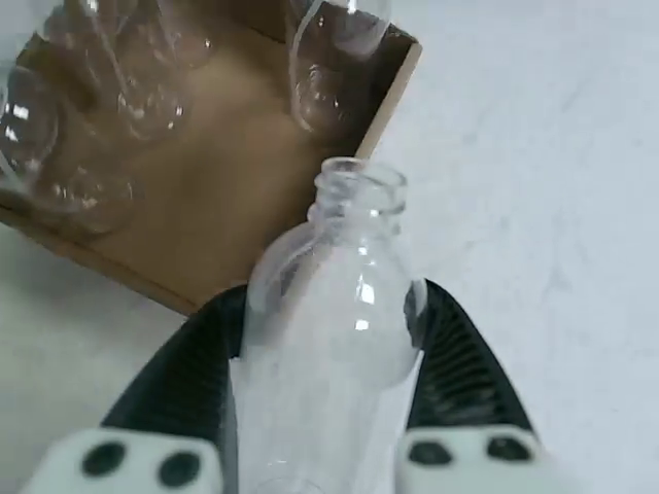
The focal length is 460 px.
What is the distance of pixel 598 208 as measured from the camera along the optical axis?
288 millimetres

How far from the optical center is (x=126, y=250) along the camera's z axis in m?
0.260

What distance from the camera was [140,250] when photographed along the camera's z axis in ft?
0.856

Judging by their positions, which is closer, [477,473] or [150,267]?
[477,473]

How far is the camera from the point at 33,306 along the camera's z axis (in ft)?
0.821

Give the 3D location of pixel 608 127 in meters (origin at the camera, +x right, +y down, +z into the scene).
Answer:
(0.174, -0.079, 0.305)

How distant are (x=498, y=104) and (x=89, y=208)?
25.8 cm

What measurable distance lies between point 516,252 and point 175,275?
19.8 centimetres

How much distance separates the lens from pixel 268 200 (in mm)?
274

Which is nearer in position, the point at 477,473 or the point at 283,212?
the point at 477,473

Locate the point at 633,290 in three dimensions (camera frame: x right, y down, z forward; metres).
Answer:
(0.172, 0.026, 0.274)

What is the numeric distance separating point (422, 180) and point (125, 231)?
177 millimetres

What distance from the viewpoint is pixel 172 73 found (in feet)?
0.933

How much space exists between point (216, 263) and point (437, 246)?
0.128 meters

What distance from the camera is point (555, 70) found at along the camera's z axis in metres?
0.314

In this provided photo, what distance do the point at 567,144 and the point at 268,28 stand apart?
207 millimetres

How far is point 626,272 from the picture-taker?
10.89 inches

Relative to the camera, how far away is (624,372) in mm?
259

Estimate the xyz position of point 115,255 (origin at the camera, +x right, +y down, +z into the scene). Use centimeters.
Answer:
(-12.5, 0.5, 25.9)

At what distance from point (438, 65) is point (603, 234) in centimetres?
15.0
